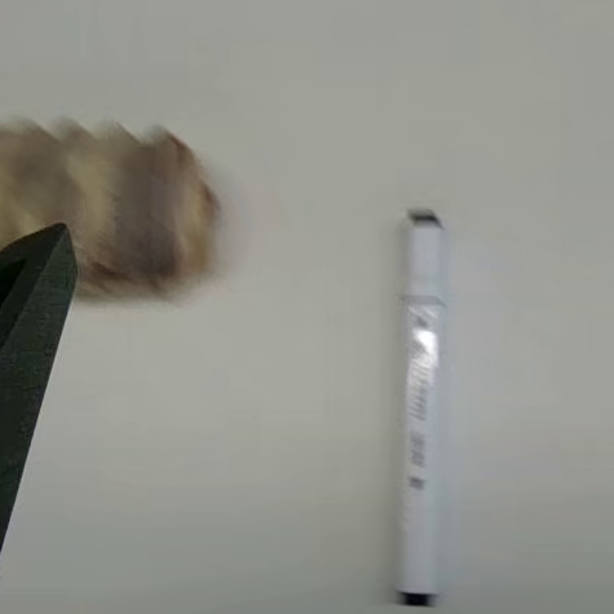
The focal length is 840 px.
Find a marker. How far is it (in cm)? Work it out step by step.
Location: (424, 234)
Edges: (418, 605), (425, 211)
Size in pixels = √((425 - 418)² + (605 - 211)²) = 394 px
Real size ≈ 17.9 cm
Depth = focal length × real size / size in pixels = 840 × 17.9 / 394 = 38.2 cm
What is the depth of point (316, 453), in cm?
38.3
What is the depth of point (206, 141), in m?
0.426
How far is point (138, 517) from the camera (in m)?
0.384
